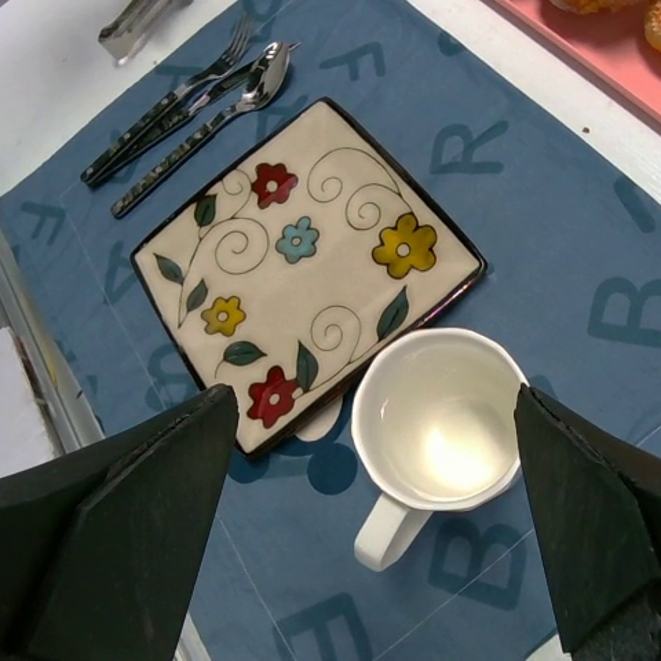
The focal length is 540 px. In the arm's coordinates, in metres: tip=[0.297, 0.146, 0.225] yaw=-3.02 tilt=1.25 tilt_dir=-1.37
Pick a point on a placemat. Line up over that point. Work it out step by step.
Placemat: at (616, 310)
Where the gripper would land: (442, 459)
Gap right in the image ≈ 0.103 m
Gap up in the image ≈ 0.102 m
Image right, in the arm's axes = (cos(yaw), sin(yaw)) = (cos(-3.02), sin(-3.02)) = (-0.993, -0.121)
Image up, in the arm's axes = (-sin(yaw), cos(yaw)) = (0.121, -0.993)
Move = gap right × image right + gap up × image up = 0.103 × (-0.993, -0.121) + 0.102 × (0.121, -0.993) = (-0.090, -0.114) m
New position = tip + move = (0.297, 0.146) + (-0.090, -0.114) = (0.207, 0.032) m
Length of the move = √((-0.090)² + (-0.114)²) = 0.145 m
Lined up before the move (within 0.02 m)? 0.145 ≥ 0.02, so no
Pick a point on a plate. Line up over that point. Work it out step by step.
Plate: at (310, 255)
Where the gripper would land: (442, 459)
Gap right in the image ≈ -0.107 m
Gap up in the image ≈ 0.161 m
Image right, in the arm's axes = (cos(yaw), sin(yaw)) = (cos(-3.02), sin(-3.02)) = (-0.993, -0.121)
Image up, in the arm's axes = (-sin(yaw), cos(yaw)) = (0.121, -0.993)
Move = gap right × image right + gap up × image up = -0.107 × (-0.993, -0.121) + 0.161 × (0.121, -0.993) = (0.126, -0.147) m
New position = tip + move = (0.297, 0.146) + (0.126, -0.147) = (0.423, -0.001) m
Length of the move = √(0.126² + (-0.147)²) = 0.194 m
Lined up before the move (within 0.02 m)? 0.194 ≥ 0.02, so no
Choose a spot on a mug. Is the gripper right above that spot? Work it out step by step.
Mug: at (433, 409)
Where the gripper would land: (442, 459)
Gap right in the image ≈ -0.004 m
Gap up in the image ≈ 0.024 m
Image right, in the arm's axes = (cos(yaw), sin(yaw)) = (cos(-3.02), sin(-3.02)) = (-0.993, -0.121)
Image up, in the arm's axes = (-sin(yaw), cos(yaw)) = (0.121, -0.993)
Move = gap right × image right + gap up × image up = -0.004 × (-0.993, -0.121) + 0.024 × (0.121, -0.993) = (0.007, -0.023) m
New position = tip + move = (0.297, 0.146) + (0.007, -0.023) = (0.304, 0.123) m
Length of the move = √(0.007² + (-0.023)²) = 0.024 m
Lined up (within 0.02 m)? 0.024 ≥ 0.02, so no
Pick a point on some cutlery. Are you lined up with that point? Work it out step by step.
Cutlery: at (267, 75)
Where the gripper would land: (442, 459)
Gap right in the image ≈ -0.153 m
Gap up in the image ≈ 0.333 m
Image right, in the arm's axes = (cos(yaw), sin(yaw)) = (cos(-3.02), sin(-3.02)) = (-0.993, -0.121)
Image up, in the arm's axes = (-sin(yaw), cos(yaw)) = (0.121, -0.993)
Move = gap right × image right + gap up × image up = -0.153 × (-0.993, -0.121) + 0.333 × (0.121, -0.993) = (0.192, -0.312) m
New position = tip + move = (0.297, 0.146) + (0.192, -0.312) = (0.489, -0.166) m
Length of the move = √(0.192² + (-0.312)²) = 0.366 m
Lined up (within 0.02 m)? 0.366 ≥ 0.02, so no
